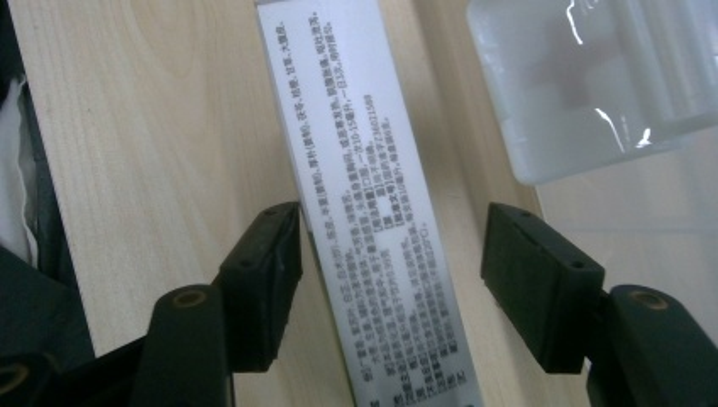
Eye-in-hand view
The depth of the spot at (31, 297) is 0.22 m.
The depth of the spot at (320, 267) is 0.08 m.
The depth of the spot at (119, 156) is 0.16 m.
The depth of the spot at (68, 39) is 0.16 m.
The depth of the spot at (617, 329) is 0.06 m.
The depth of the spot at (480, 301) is 0.18 m.
